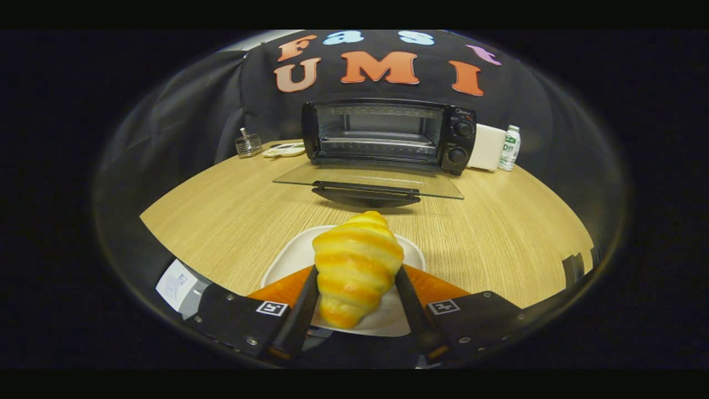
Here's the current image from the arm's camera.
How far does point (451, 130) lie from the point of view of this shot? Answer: 29.5 centimetres.
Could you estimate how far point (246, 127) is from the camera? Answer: 98.2 centimetres.
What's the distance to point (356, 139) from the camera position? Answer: 38.4 centimetres.
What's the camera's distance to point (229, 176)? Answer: 43.5 centimetres.
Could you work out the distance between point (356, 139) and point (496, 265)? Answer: 38.2 centimetres.
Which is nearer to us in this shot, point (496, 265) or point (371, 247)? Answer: Point (371, 247).
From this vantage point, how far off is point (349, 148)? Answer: 40.1 centimetres.
